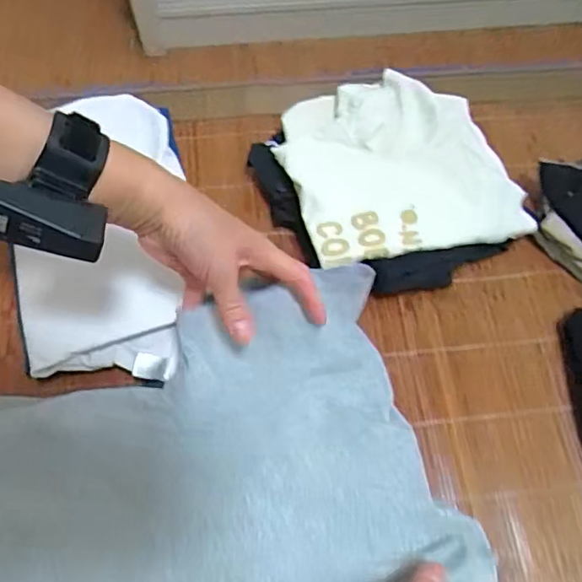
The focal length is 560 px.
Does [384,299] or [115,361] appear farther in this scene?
[384,299]

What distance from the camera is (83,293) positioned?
1.682ft

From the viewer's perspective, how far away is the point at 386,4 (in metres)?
1.39

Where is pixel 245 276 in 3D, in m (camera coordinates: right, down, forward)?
(-0.039, -0.013, 0.472)

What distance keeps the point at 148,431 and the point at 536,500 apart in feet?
1.12

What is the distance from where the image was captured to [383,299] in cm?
56.7

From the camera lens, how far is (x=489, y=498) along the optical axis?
493mm

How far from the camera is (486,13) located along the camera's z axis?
1.46 meters

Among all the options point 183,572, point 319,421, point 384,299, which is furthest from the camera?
point 384,299

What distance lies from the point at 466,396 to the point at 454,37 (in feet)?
4.18

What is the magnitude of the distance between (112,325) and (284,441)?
187mm

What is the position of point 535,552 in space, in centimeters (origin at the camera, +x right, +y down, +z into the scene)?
(20.7, 22.2, 47.4)

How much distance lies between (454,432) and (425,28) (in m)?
1.29

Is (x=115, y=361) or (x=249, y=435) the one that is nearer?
(x=249, y=435)

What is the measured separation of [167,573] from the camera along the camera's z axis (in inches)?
16.25

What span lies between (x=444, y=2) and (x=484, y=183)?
1.04 metres

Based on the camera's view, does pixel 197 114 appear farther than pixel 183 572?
Yes

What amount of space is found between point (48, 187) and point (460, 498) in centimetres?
41.6

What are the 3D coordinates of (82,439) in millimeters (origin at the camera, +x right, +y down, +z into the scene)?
(-164, 117, 439)

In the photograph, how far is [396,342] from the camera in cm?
55.6

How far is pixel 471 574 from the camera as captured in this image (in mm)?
401

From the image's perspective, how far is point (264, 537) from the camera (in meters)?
0.43

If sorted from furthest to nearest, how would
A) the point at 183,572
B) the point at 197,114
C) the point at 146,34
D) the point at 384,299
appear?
the point at 146,34 → the point at 197,114 → the point at 384,299 → the point at 183,572
